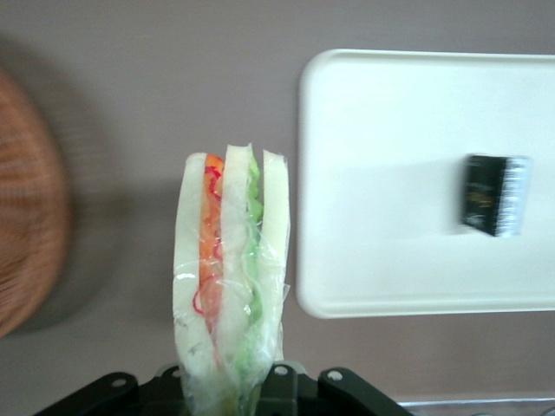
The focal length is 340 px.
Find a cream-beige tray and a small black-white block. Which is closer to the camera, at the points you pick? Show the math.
Cream-beige tray: pixel (390, 173), depth ≈ 33.7 cm
Small black-white block: pixel (494, 195), depth ≈ 29.3 cm
Comparison: 29.3 < 33.7
Closer to the camera: small black-white block
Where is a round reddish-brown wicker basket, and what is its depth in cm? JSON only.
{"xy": [26, 235], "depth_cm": 30.0}
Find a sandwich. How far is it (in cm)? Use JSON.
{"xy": [230, 277], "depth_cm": 11.5}
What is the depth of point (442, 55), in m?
0.319
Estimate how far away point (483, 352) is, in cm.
38.4
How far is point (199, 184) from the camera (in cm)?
13.2
